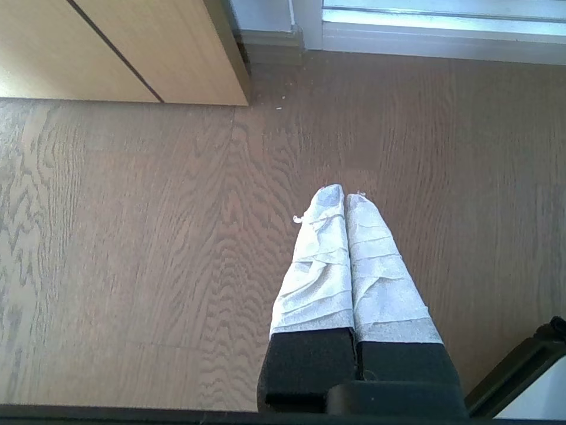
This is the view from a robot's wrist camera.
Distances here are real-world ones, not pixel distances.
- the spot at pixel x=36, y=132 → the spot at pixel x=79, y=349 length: 0.399 m
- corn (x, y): not visible
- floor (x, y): x=104, y=236
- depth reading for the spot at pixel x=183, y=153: 0.698 m
